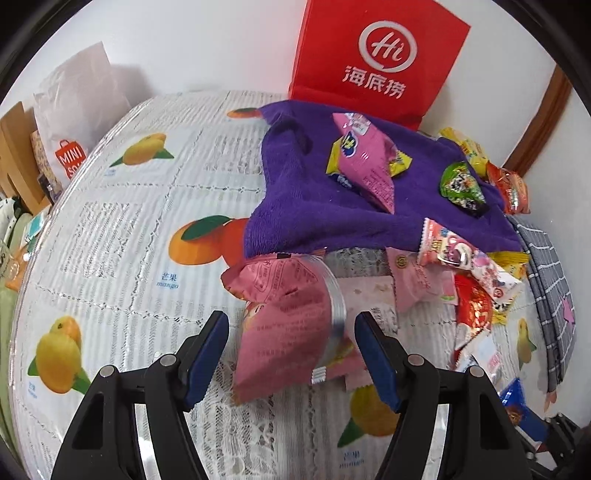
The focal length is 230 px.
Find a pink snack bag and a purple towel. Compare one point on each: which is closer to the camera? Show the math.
Pink snack bag: at (284, 314), depth ≈ 10.1 cm
Purple towel: at (295, 192), depth ≈ 15.5 cm
Comparison: 10.1 < 15.5
Closer to the camera: pink snack bag
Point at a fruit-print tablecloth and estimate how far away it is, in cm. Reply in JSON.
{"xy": [129, 236], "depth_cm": 15.4}
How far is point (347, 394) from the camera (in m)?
0.123
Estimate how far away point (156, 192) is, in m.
0.182
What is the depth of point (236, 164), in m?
0.216
